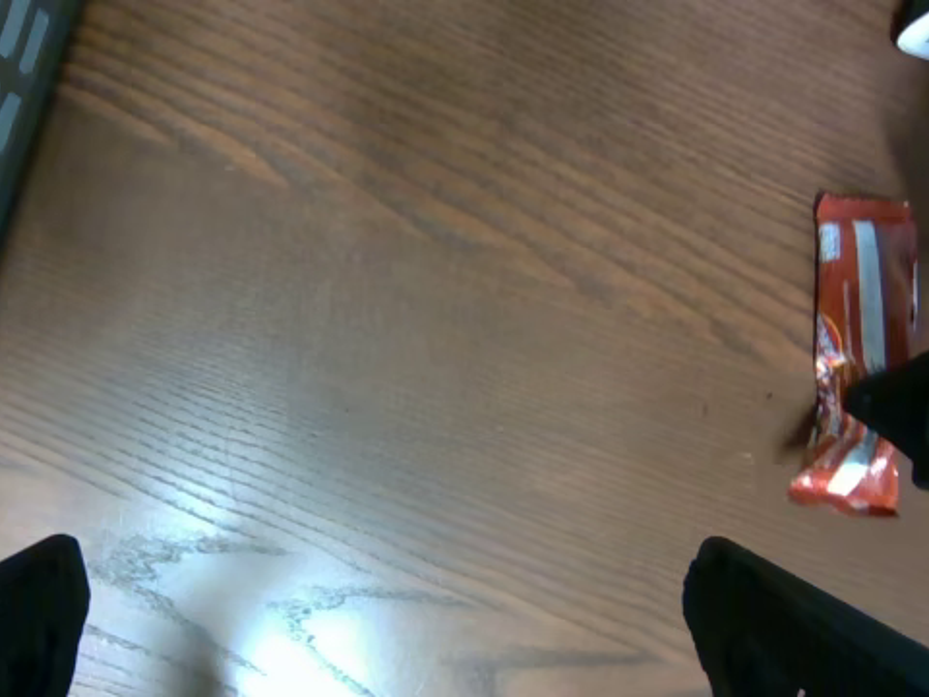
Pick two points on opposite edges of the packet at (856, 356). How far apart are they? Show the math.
Actual size ≈ 17.5 cm
Edges: (843, 510), (871, 200)
Apparent size = √((871 - 843)² + (510 - 200)²) = 311 px
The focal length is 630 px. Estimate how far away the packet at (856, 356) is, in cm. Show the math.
Depth = focal length · actual size / apparent size = 630 · 17.5 / 311 = 35.5 cm
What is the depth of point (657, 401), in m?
0.349
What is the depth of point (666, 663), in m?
0.363
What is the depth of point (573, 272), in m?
0.339
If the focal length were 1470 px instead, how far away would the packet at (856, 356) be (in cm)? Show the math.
Depth = focal length · actual size / apparent size = 1470 · 17.5 / 311 = 82.7 cm
